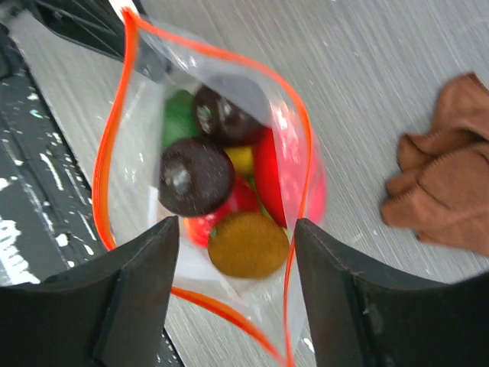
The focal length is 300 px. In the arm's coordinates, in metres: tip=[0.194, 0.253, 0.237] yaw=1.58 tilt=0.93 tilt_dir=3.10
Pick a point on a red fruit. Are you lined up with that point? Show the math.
Red fruit: at (241, 200)
Spot straight below the gripper: (230, 216)
Gap right in the picture ≈ 0.010 m
Gap up in the picture ≈ 0.012 m
Picture right, in the arm's axes = (cos(yaw), sin(yaw)) = (cos(1.58), sin(1.58)) = (-0.009, 1.000)
Picture up, in the arm's axes = (-sin(yaw), cos(yaw)) = (-1.000, -0.009)
Move = gap right * picture right + gap up * picture up = 0.010 * (-0.009, 1.000) + 0.012 * (-1.000, -0.009) = (-0.012, 0.010) m
Target = tip + move = (0.194, 0.253) + (-0.012, 0.010) = (0.182, 0.263) m
Length of the move = sqrt((-0.012)^2 + 0.010^2) = 0.016 m
Lined up (within 0.02 m)? 0.016 < 0.02, so yes
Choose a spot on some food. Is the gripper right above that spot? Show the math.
Food: at (197, 170)
Spot straight below the gripper: (230, 216)
Gap right in the picture ≈ -0.025 m
Gap up in the picture ≈ 0.033 m
Picture right, in the arm's axes = (cos(yaw), sin(yaw)) = (cos(1.58), sin(1.58)) = (-0.009, 1.000)
Picture up, in the arm's axes = (-sin(yaw), cos(yaw)) = (-1.000, -0.009)
Move = gap right * picture right + gap up * picture up = -0.025 * (-0.009, 1.000) + 0.033 * (-1.000, -0.009) = (-0.033, -0.025) m
Target = tip + move = (0.194, 0.253) + (-0.033, -0.025) = (0.161, 0.228) m
Length of the move = sqrt((-0.033)^2 + (-0.025)^2) = 0.041 m
Lined up (within 0.02 m)? 0.041 >= 0.02, so no
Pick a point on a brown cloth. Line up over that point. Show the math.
Brown cloth: at (438, 196)
Spot straight below the gripper: (230, 216)
Gap right in the picture ≈ 0.246 m
Gap up in the picture ≈ 0.018 m
Picture right, in the arm's axes = (cos(yaw), sin(yaw)) = (cos(1.58), sin(1.58)) = (-0.009, 1.000)
Picture up, in the arm's axes = (-sin(yaw), cos(yaw)) = (-1.000, -0.009)
Move = gap right * picture right + gap up * picture up = 0.246 * (-0.009, 1.000) + 0.018 * (-1.000, -0.009) = (-0.020, 0.246) m
Target = tip + move = (0.194, 0.253) + (-0.020, 0.246) = (0.174, 0.499) m
Length of the move = sqrt((-0.020)^2 + 0.246^2) = 0.247 m
Lined up to begin with (within 0.02 m)? 0.247 >= 0.02, so no
